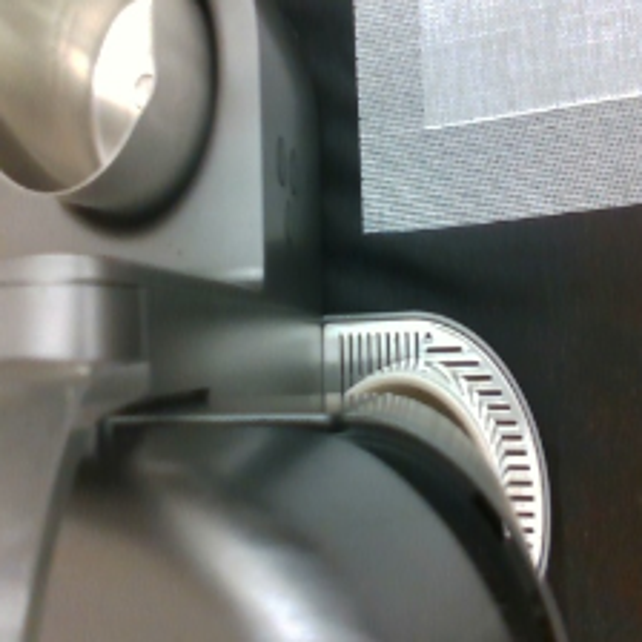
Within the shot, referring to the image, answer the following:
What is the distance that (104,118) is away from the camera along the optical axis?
15.19 inches

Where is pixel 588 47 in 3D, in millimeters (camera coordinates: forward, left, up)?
(418, -151, 108)

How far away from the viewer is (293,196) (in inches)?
14.62

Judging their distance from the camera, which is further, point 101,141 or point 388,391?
point 101,141

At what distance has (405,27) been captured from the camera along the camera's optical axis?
1.448 feet

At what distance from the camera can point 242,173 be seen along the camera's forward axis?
319 millimetres

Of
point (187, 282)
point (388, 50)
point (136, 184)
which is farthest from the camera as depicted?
point (388, 50)

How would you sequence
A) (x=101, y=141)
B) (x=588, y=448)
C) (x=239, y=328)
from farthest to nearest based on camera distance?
(x=588, y=448) > (x=101, y=141) > (x=239, y=328)

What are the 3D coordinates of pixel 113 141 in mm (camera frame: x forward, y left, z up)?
(386, 119, 65)

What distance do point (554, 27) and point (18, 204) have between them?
30.5cm

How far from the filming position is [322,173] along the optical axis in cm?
44.5

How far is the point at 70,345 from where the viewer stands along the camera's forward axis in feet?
0.630

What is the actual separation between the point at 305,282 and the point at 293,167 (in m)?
0.044

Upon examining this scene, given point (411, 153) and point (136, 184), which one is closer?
point (136, 184)

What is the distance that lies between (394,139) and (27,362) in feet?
0.946

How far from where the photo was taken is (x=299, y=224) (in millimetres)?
382

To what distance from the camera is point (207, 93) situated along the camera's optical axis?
1.059 feet

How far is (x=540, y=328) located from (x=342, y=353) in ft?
0.386

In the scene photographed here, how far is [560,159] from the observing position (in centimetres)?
41.9

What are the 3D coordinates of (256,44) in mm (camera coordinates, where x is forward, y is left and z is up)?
(319, 34, 84)

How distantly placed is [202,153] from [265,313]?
5.8cm

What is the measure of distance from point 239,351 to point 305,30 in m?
0.216

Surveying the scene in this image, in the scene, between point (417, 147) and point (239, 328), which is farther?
point (417, 147)
